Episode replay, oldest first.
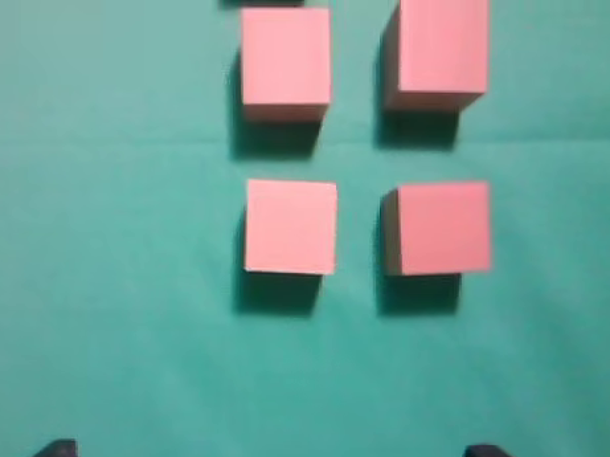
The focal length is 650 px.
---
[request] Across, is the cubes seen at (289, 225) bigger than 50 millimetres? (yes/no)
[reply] no
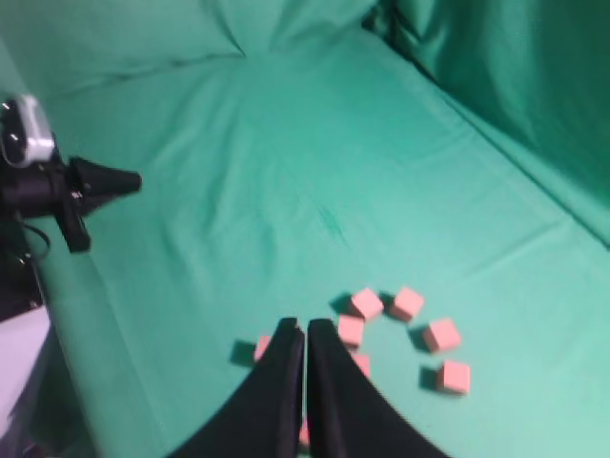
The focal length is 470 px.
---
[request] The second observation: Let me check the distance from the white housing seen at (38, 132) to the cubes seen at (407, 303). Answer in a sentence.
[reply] The actual distance between the white housing seen at (38, 132) and the cubes seen at (407, 303) is close to 478 millimetres.
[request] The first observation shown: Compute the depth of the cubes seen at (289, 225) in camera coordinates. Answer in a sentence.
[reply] The camera is separated from the cubes seen at (289, 225) by 218 millimetres.
